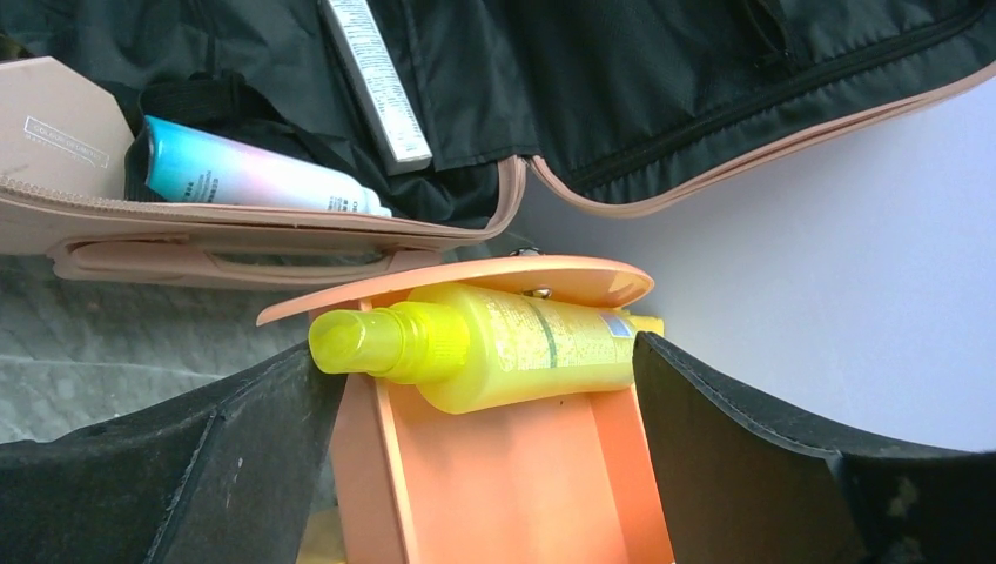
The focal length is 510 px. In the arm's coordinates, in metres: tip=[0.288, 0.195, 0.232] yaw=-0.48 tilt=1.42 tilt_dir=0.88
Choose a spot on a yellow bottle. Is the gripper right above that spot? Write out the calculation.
Yellow bottle: at (505, 341)
Going straight down, the gripper lands at: (480, 345)
Gap right in the picture ≈ 0.011 m
Gap up in the picture ≈ 0.003 m
Picture right, in the arm's axes = (cos(yaw), sin(yaw)) = (cos(-0.48), sin(-0.48)) = (0.887, -0.462)
Picture up, in the arm's axes = (-sin(yaw), cos(yaw)) = (0.462, 0.887)
Move = gap right · picture right + gap up · picture up = 0.011 · (0.887, -0.462) + 0.003 · (0.462, 0.887) = (0.011, -0.002) m
Goal = tip + move = (0.288, 0.195) + (0.011, -0.002) = (0.299, 0.193) m
Length of the move = √(0.011² + (-0.002)²) = 0.011 m
Lined up (within 0.02 m)? 0.011 < 0.02, so yes
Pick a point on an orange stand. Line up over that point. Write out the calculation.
Orange stand: at (505, 470)
Going straight down, the gripper lands at: (480, 345)
Gap right in the picture ≈ 0.088 m
Gap up in the picture ≈ -0.026 m
Picture right, in the arm's axes = (cos(yaw), sin(yaw)) = (cos(-0.48), sin(-0.48)) = (0.887, -0.462)
Picture up, in the arm's axes = (-sin(yaw), cos(yaw)) = (0.462, 0.887)
Move = gap right · picture right + gap up · picture up = 0.088 · (0.887, -0.462) + (-0.026) · (0.462, 0.887) = (0.066, -0.064) m
Goal = tip + move = (0.288, 0.195) + (0.066, -0.064) = (0.354, 0.131) m
Length of the move = √(0.066² + (-0.064)²) = 0.092 m
Lined up before the move (within 0.02 m)? 0.092 ≥ 0.02, so no
